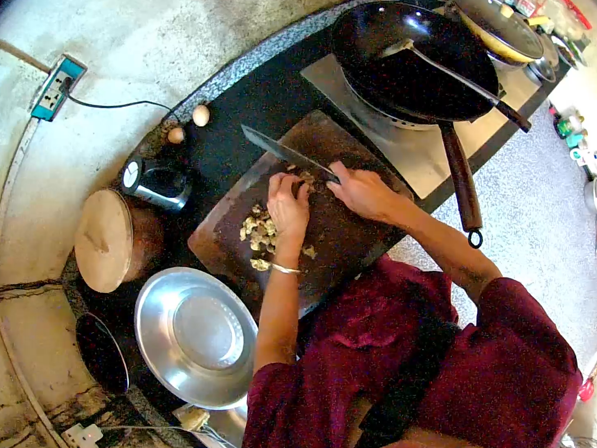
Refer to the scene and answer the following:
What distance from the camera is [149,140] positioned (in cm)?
54.3

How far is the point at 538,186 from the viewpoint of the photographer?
114.5 cm

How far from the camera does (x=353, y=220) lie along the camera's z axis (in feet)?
1.601

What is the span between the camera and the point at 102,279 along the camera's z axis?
1.518ft

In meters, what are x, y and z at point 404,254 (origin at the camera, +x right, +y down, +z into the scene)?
(0.589, 0.162, 1.304)

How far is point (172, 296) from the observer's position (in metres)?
0.520

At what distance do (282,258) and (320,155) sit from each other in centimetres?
22.8

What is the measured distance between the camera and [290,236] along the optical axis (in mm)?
431

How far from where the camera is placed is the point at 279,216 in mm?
435

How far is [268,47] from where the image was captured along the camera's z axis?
0.536 m

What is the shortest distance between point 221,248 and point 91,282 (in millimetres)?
378

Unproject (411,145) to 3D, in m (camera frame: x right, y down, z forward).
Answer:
(0.325, -0.235, 0.650)

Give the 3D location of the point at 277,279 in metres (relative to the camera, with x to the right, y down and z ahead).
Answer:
(-0.035, 0.090, 0.404)

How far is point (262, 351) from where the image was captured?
0.352 m
